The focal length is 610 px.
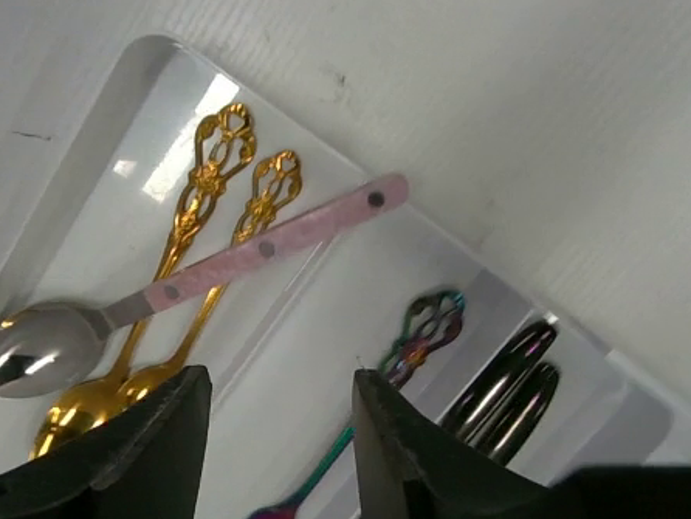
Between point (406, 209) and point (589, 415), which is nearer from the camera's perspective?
point (406, 209)

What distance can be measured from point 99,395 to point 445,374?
6.36 inches

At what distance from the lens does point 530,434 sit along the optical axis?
0.289m

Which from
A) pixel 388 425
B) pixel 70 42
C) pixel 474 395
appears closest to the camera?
pixel 388 425

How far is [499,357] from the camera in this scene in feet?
0.906

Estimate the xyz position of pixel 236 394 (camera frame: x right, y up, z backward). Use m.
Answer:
(-0.052, -0.064, -0.280)

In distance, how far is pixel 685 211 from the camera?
0.272 m

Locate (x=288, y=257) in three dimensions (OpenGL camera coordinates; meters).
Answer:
(-0.025, 0.000, -0.267)

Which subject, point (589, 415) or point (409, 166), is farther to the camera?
point (589, 415)

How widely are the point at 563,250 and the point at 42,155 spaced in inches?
9.11

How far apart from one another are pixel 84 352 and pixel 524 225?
203mm

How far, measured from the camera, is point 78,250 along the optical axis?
26.4 centimetres

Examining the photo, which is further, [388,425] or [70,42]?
[70,42]

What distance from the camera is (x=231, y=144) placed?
25.7 cm

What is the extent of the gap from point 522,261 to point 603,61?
0.086 m

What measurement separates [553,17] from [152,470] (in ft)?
0.773

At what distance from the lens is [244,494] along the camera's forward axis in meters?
0.292

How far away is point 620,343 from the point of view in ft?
0.934

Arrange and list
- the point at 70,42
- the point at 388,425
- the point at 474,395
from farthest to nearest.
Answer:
1. the point at 474,395
2. the point at 70,42
3. the point at 388,425

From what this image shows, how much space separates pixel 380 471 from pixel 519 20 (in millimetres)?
212

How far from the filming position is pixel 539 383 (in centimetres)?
27.7

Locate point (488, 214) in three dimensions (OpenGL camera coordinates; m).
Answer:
(0.062, 0.019, -0.270)

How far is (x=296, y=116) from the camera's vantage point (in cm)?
25.8
